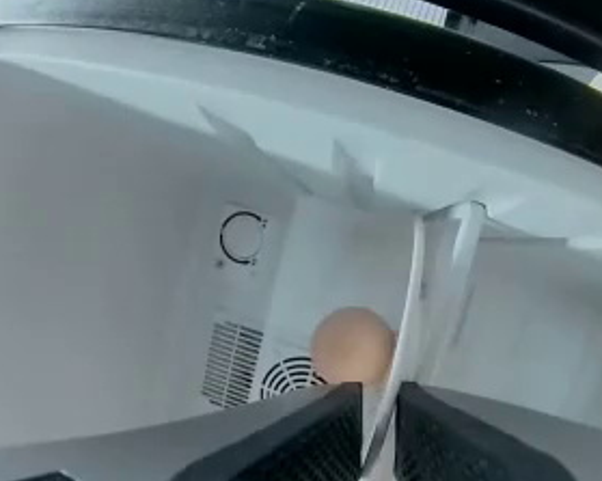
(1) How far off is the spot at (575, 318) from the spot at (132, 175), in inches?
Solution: 14.6 inches.
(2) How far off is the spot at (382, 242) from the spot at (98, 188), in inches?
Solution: 8.2 inches.
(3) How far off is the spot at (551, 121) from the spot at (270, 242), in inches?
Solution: 9.8 inches.
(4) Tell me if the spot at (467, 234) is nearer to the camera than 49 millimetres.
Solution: No.
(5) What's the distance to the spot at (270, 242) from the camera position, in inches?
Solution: 11.4 inches.
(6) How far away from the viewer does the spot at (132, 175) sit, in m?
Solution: 0.198 metres.
